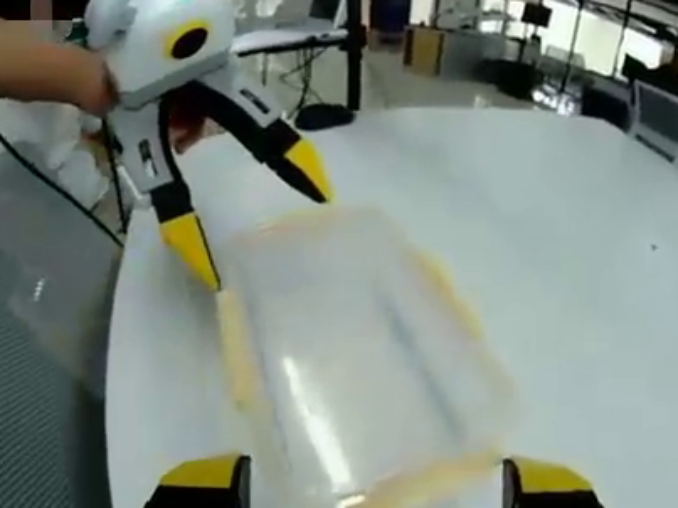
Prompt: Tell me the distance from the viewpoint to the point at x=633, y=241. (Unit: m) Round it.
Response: 0.33 m

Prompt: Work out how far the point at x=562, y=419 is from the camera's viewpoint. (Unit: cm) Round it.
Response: 18 cm

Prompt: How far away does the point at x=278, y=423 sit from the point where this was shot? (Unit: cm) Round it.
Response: 19 cm

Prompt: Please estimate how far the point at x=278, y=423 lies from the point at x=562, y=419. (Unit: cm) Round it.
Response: 18 cm

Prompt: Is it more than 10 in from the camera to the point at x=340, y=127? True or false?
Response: true

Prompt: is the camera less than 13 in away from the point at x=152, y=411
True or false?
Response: true

